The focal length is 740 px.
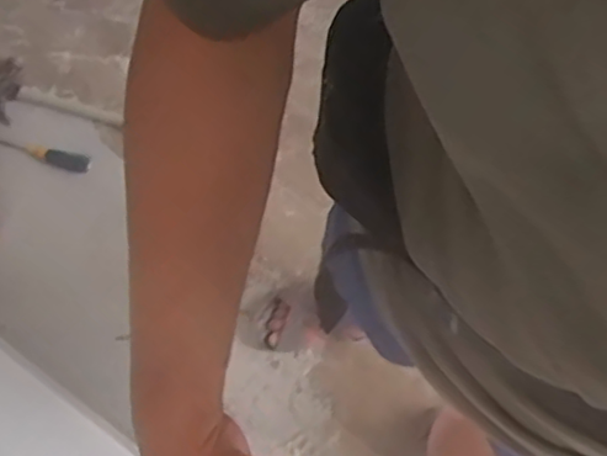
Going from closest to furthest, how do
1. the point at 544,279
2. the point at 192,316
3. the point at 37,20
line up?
the point at 544,279, the point at 192,316, the point at 37,20

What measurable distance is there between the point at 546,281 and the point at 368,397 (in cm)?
101.3

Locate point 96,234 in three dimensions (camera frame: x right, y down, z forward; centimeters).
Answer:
(-37.1, 1.2, 129.7)

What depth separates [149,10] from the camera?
1.175ft

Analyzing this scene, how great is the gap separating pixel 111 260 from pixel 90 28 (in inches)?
17.61

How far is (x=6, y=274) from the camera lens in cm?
122.4

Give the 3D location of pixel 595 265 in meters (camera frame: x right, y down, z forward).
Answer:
(0.106, 0.014, 0.290)

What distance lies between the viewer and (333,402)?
4.202 feet

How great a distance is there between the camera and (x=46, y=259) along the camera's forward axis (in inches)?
49.38

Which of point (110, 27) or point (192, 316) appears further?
point (110, 27)

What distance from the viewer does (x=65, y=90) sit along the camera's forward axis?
4.438 feet

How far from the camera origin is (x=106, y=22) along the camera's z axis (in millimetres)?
1380

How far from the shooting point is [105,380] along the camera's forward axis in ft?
4.175

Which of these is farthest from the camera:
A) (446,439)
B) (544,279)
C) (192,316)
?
(446,439)

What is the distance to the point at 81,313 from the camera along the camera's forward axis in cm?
127.6

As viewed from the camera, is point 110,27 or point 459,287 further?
point 110,27

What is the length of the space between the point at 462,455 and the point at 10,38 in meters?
1.095

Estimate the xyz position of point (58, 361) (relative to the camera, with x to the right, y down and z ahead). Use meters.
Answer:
(-0.423, 0.231, 1.238)

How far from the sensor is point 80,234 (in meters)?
1.282

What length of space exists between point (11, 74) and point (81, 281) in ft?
1.359

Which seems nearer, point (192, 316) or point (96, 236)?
point (192, 316)

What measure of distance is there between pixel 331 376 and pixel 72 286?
480 millimetres

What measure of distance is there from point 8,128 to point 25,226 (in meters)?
0.196
